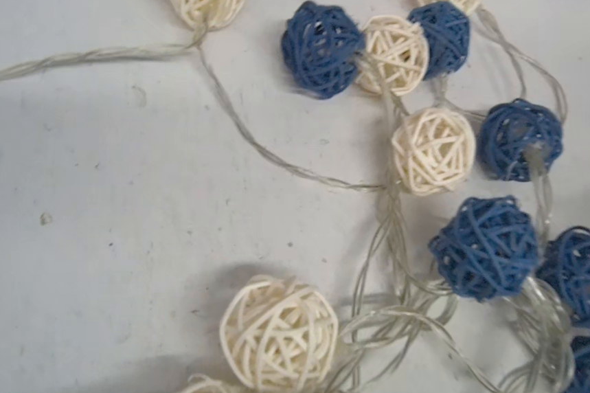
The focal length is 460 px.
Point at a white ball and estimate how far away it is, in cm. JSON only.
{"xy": [281, 322], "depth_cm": 11.5}
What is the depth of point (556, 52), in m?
0.238
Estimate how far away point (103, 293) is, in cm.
13.2
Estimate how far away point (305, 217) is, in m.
0.159
